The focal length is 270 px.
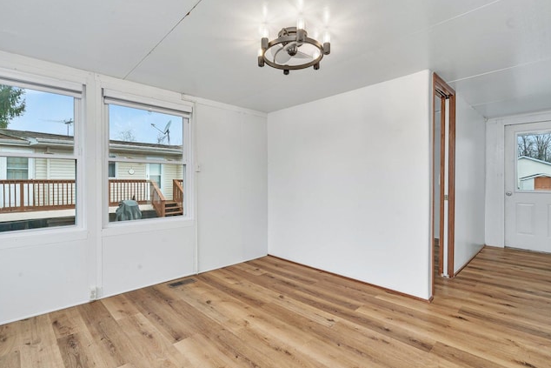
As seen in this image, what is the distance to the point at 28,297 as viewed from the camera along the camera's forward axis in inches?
99.4

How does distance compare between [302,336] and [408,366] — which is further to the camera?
[302,336]

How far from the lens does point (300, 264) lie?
4127mm

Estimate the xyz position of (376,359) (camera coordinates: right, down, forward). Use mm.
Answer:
(731, 1268, 1939)

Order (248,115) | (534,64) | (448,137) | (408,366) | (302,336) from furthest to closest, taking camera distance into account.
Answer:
1. (248,115)
2. (448,137)
3. (534,64)
4. (302,336)
5. (408,366)

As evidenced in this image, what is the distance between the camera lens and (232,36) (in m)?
2.19

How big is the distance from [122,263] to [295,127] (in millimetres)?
2967

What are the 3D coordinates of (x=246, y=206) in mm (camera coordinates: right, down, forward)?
(-474, 367, 4362)

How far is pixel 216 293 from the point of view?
10.2ft

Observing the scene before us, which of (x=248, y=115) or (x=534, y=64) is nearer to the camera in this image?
(x=534, y=64)

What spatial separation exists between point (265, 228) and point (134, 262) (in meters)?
2.12

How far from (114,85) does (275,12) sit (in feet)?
7.10

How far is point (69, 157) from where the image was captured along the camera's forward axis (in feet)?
9.19

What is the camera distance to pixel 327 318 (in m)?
2.52

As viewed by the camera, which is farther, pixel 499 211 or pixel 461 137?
pixel 499 211

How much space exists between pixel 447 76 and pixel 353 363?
299cm

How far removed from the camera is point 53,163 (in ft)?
9.05

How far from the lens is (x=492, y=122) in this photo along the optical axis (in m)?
5.08

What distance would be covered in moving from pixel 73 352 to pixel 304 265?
9.28 ft

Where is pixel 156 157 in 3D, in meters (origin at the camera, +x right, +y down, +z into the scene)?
(-1.54, -0.35, 3.45)

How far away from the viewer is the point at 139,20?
1.96m

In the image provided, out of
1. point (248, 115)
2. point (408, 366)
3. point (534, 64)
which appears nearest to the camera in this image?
point (408, 366)

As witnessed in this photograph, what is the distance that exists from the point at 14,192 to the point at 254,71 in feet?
8.65
